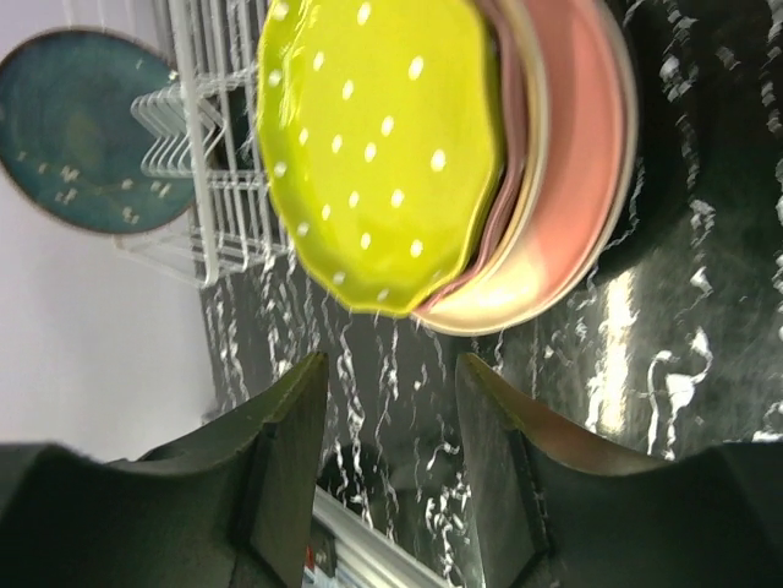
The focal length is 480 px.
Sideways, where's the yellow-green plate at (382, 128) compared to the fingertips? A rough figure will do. Centering the tool tip on the yellow-green plate calls for a sideways translation of 5 mm to the left.
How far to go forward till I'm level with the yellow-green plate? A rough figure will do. Depth-wise, along the approach, the yellow-green plate lies in front of the fingers by 148 mm.
